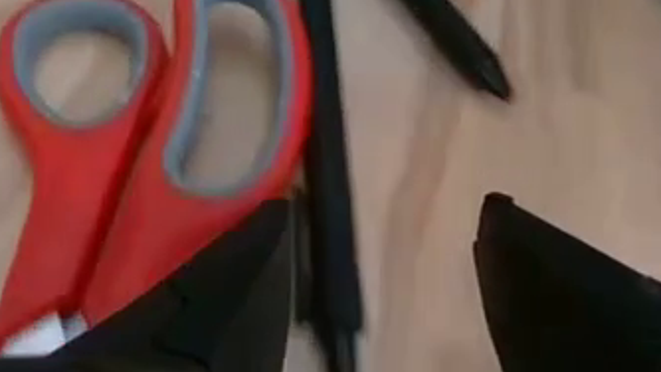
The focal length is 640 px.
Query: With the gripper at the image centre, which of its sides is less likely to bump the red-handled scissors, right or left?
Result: right
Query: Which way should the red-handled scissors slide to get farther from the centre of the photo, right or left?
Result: left
